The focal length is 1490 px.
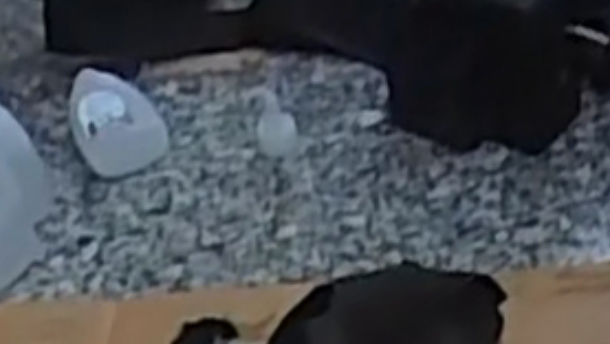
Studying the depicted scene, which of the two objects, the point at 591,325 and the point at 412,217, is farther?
the point at 412,217

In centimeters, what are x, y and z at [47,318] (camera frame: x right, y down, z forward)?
(-9.3, 5.3, 55.4)

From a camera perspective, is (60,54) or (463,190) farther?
(60,54)

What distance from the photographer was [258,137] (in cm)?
61.3

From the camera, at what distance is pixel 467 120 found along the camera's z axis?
57.9 centimetres

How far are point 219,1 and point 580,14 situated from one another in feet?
0.643

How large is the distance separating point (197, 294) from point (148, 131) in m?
0.092

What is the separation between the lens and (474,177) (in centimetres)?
57.4

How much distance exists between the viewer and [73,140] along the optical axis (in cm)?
62.7

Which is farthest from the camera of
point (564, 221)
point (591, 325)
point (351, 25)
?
point (351, 25)

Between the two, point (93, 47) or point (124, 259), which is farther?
point (93, 47)

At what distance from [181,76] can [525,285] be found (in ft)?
0.679

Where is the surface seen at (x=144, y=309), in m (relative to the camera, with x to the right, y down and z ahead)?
(-0.057, 0.049, 0.546)

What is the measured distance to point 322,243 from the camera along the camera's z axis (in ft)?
1.850

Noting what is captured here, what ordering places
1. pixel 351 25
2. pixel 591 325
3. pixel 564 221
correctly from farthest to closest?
pixel 351 25
pixel 564 221
pixel 591 325

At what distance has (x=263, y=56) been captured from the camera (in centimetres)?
65.3

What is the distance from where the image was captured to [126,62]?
0.650 metres

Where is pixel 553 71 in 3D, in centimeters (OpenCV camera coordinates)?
(9.6, -3.9, 57.0)

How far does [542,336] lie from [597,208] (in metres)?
0.077

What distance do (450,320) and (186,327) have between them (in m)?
0.098

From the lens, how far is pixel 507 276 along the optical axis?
526 mm

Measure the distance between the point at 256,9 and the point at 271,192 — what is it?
0.400 ft

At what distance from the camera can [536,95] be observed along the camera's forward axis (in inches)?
22.45
